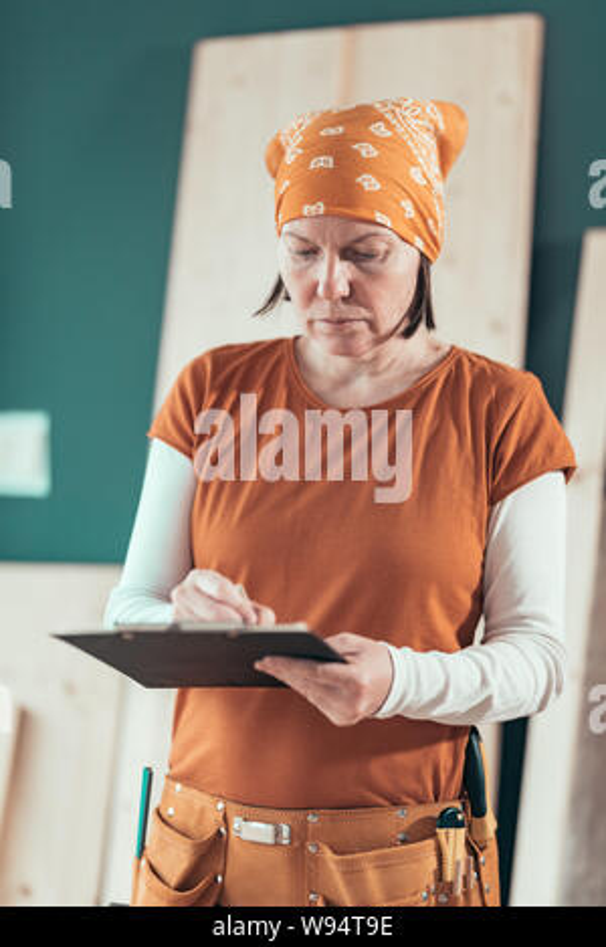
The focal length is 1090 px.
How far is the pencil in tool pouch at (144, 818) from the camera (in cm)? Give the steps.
Endpoints: (148, 766), (139, 859)
Physical size ≈ 10.9 cm
Apparent size = √((148 − 139)² + (859 − 766)²) = 93 px
Distance = focal length × physical size / apparent size = 1090 × 10.9 / 93 = 127.8 cm
